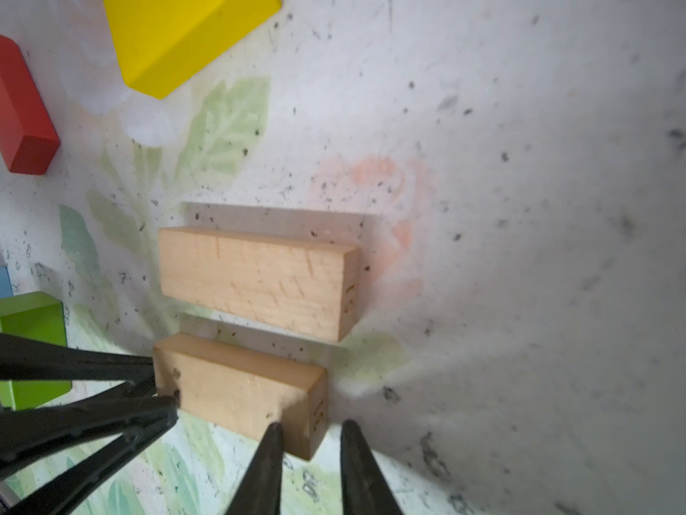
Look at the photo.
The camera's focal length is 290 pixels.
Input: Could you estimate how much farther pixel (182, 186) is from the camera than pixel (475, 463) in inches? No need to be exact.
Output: 1
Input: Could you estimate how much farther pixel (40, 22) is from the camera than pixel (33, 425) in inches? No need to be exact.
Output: 2
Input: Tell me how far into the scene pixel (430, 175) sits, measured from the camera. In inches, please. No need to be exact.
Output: 3
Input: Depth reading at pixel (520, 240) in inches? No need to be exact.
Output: 3
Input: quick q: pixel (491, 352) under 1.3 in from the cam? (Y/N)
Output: N
